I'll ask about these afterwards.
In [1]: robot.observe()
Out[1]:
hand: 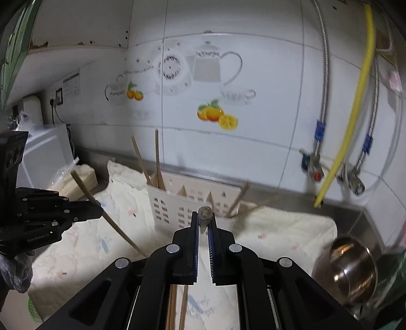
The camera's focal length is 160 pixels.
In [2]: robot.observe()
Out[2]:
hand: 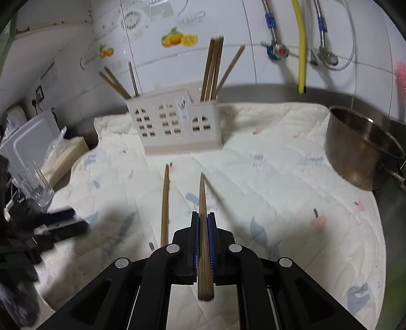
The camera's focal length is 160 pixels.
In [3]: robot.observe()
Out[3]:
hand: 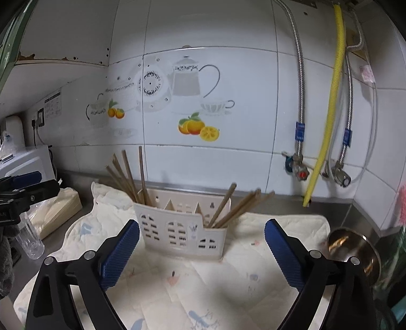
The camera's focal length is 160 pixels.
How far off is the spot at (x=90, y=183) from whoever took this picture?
The range from the camera to the spot at (x=90, y=183) is 48.0 cm.
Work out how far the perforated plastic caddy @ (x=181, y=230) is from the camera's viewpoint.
From where the picture was taken, the perforated plastic caddy @ (x=181, y=230) is about 29.8 cm away.
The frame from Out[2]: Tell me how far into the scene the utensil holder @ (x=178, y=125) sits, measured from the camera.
The utensil holder @ (x=178, y=125) is at a depth of 32.7 cm.
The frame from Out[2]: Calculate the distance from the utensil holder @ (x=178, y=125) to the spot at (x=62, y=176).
Straight-line distance, the utensil holder @ (x=178, y=125) to the spot at (x=62, y=176): 47.0 cm.
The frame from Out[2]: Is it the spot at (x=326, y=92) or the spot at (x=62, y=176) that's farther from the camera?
Between the spot at (x=326, y=92) and the spot at (x=62, y=176), the more distant from the lens is the spot at (x=62, y=176).
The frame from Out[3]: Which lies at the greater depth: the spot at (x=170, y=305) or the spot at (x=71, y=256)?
As for the spot at (x=170, y=305) and the spot at (x=71, y=256), the farther away is the spot at (x=71, y=256).
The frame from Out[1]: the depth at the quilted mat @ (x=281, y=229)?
The camera is separated from the quilted mat @ (x=281, y=229) by 37.9 cm.
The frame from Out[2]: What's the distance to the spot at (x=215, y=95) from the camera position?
The spot at (x=215, y=95) has a depth from the camera of 28.4 cm.
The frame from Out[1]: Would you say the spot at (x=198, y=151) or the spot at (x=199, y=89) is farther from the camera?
As for the spot at (x=198, y=151) and the spot at (x=199, y=89), the farther away is the spot at (x=198, y=151).
